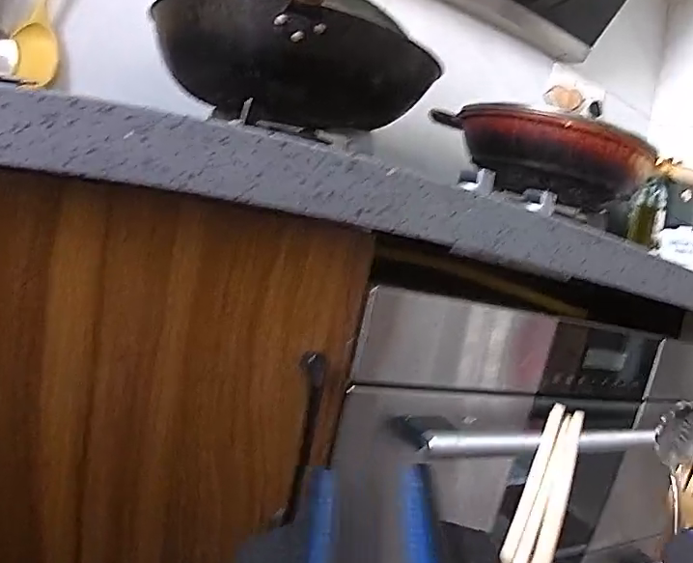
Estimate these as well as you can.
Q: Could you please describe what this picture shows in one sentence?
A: A tilted view of a kitchen shows a large dark wok and a reddish pan on a stove set in a speckled grey counter, with a wood-grain cupboard and a steel oven below, and pale sticks and blue gripper fingers in the foreground.
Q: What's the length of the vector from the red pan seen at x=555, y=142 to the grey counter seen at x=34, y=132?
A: Approximately 0.665 m.
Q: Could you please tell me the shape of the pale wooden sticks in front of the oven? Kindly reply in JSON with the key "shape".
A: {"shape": "long, thin and straight"}
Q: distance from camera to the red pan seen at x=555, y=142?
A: Approximately 0.760 m.
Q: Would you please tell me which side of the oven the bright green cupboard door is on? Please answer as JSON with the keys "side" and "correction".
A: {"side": "left", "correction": "The cupboard door is brown with a wood grain, not bright green."}
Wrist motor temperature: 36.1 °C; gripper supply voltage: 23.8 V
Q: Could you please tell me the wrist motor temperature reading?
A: 36.1 °C
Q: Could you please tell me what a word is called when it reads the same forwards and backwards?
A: Such a word is called a palindrome.
